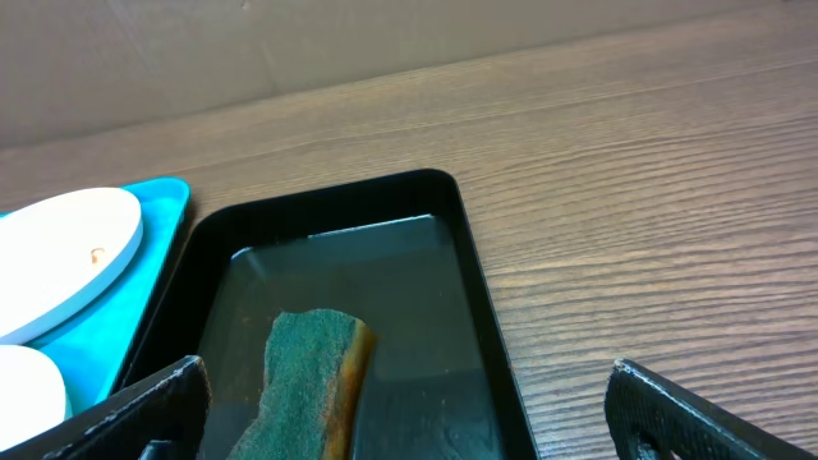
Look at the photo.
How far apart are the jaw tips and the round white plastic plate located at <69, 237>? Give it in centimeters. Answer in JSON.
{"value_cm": 41.2}
